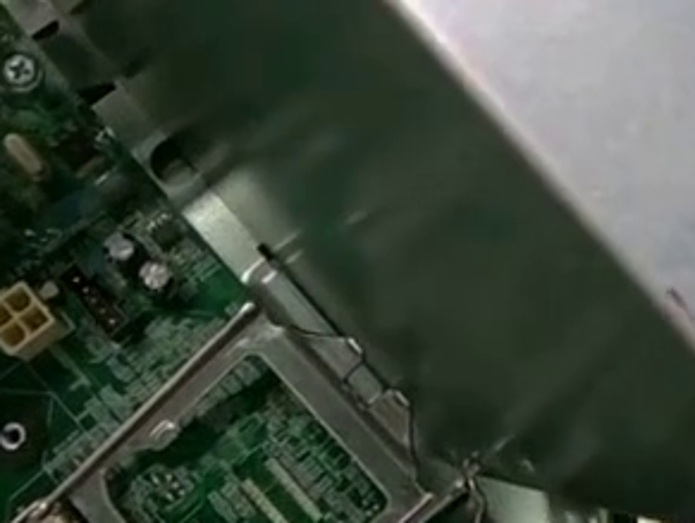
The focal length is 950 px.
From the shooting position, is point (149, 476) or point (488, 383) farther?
point (149, 476)

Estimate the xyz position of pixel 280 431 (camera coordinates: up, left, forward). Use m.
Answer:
(-0.033, 0.012, 0.188)

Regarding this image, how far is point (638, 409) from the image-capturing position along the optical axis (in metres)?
0.067

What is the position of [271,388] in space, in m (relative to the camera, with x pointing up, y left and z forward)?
(-0.024, 0.014, 0.189)

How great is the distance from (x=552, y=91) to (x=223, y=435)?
14.5 centimetres

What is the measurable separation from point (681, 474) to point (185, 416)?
128mm

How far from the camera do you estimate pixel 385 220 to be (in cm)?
9.4

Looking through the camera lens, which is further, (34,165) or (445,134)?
(34,165)

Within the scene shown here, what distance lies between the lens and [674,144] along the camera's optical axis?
53 mm

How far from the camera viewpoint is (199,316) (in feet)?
0.627

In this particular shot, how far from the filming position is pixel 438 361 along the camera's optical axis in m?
0.125

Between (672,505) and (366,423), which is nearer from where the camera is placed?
(672,505)

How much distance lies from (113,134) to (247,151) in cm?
7.1

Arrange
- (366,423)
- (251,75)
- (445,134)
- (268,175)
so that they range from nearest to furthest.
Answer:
(445,134), (251,75), (268,175), (366,423)

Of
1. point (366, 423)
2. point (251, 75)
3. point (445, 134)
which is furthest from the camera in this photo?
point (366, 423)

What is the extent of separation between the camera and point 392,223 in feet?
0.301

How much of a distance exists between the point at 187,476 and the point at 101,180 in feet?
0.198

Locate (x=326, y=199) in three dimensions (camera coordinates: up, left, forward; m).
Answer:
(0.007, 0.002, 0.112)

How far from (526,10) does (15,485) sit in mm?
158

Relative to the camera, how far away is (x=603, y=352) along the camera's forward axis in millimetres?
65

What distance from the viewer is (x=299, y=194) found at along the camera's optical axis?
12.5cm

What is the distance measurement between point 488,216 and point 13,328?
132 mm

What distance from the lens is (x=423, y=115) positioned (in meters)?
0.063
